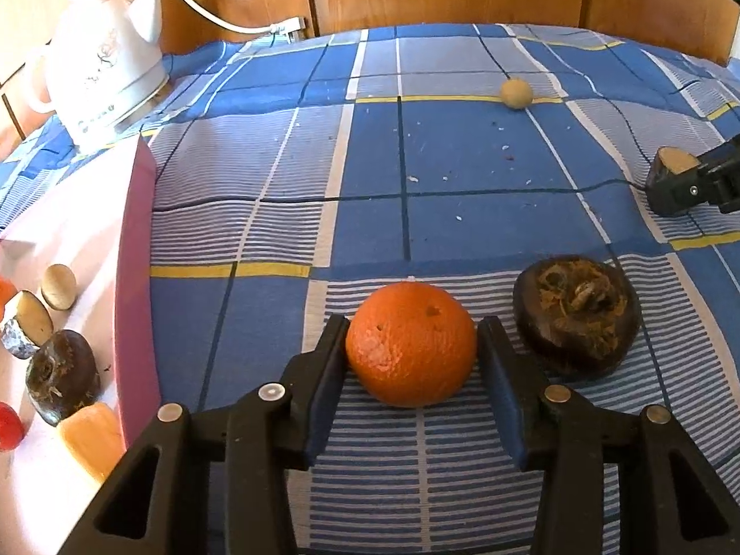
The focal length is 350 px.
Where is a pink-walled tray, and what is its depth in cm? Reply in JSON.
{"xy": [115, 310], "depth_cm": 9.2}
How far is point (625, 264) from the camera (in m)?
0.14
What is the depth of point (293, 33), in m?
0.38
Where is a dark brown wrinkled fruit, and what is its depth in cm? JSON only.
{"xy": [575, 305], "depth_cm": 10.2}
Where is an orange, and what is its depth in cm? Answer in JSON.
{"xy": [410, 341], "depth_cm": 9.1}
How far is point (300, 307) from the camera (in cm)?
13.1
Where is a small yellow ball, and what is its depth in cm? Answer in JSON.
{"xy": [515, 92], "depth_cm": 23.2}
